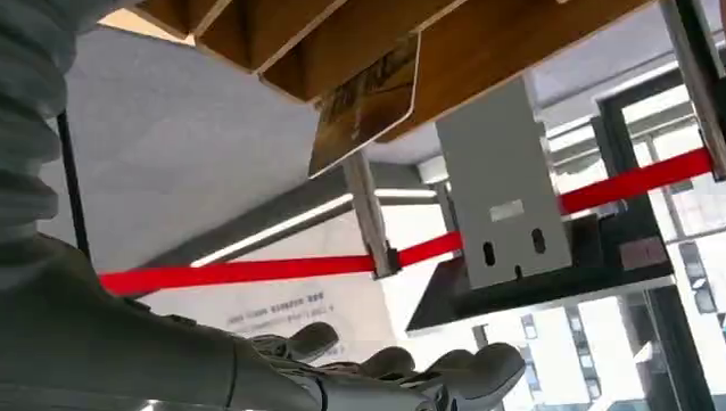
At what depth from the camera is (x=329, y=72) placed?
198mm

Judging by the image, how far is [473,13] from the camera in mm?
185

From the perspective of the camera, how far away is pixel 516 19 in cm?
17.3

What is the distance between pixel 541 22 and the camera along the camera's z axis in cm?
16.6

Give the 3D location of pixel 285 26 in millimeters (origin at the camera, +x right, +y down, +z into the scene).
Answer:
(-27, -63, 179)

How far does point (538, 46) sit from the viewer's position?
16.7 centimetres

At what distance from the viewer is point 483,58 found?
181 mm

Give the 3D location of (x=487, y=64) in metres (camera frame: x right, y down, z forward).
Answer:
(0.046, -0.051, 0.180)

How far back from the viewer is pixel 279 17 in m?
0.18

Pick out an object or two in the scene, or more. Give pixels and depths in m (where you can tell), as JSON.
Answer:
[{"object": "yellowish card", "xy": [366, 105]}, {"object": "rack", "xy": [498, 25], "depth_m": 0.178}]

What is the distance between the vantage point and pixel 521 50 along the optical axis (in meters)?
0.17
